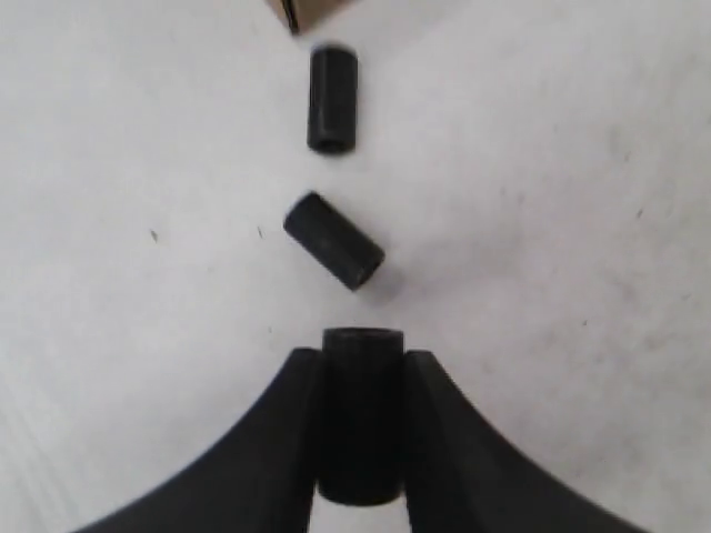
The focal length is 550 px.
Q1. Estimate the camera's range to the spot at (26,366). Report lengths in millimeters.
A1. The spot at (26,366) sits about 222mm away.

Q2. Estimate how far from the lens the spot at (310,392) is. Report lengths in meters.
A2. Approximately 0.095m.

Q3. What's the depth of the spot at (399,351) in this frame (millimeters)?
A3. Around 113mm.

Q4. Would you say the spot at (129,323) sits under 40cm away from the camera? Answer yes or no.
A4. Yes.

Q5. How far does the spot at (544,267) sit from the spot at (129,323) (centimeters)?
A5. Best guess: 17.1cm.

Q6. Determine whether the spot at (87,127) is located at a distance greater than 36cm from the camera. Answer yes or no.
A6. No.

